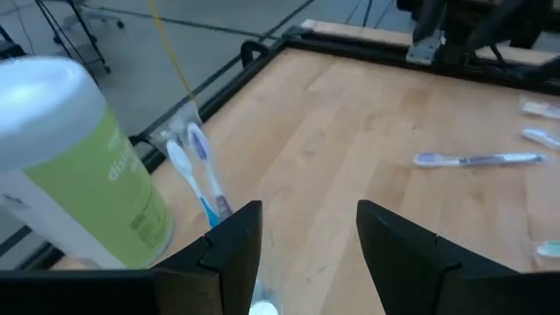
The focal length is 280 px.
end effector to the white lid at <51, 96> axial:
3.9 inches.
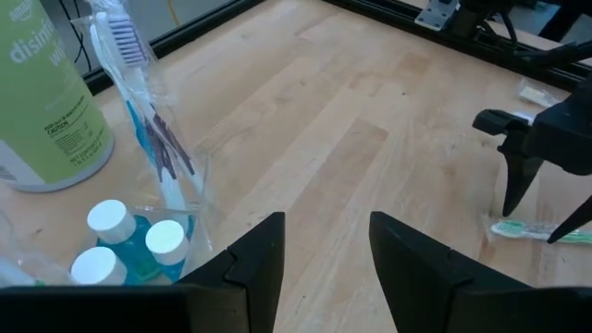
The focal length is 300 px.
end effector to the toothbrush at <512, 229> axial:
7.0 inches.
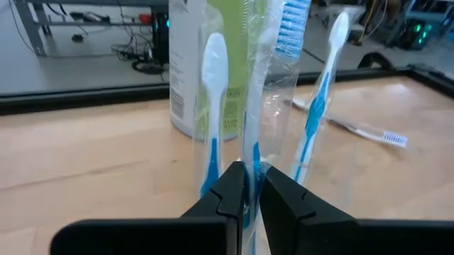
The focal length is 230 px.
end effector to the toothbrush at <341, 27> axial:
4.5 inches.
